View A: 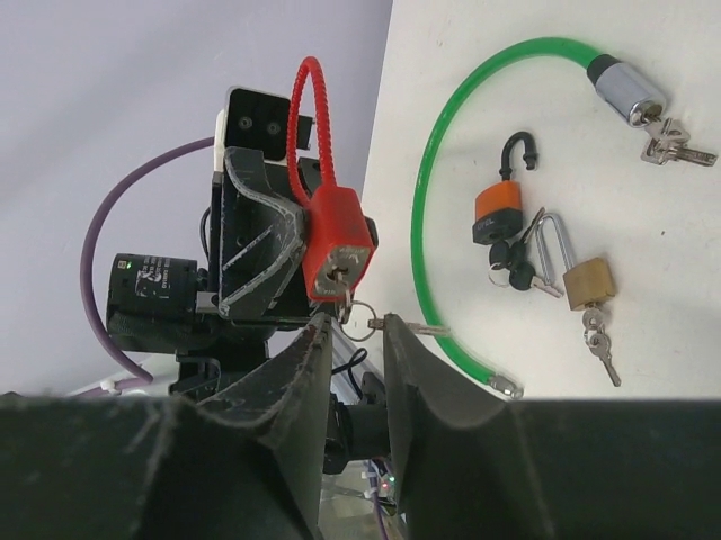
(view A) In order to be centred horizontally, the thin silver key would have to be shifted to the left.
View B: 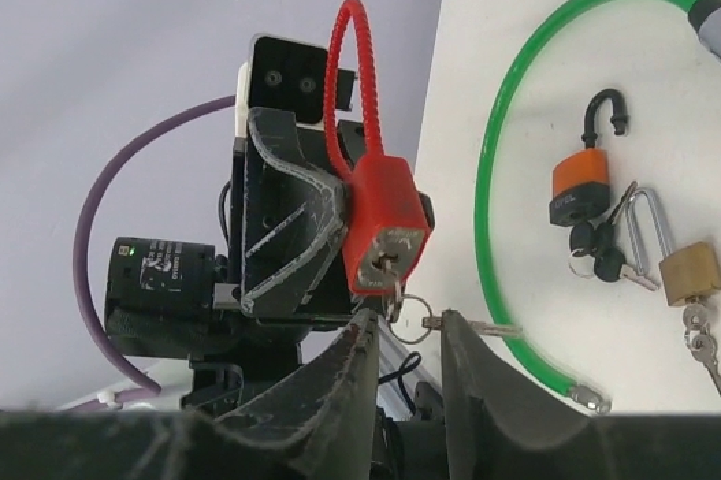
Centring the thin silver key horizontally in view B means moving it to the left.
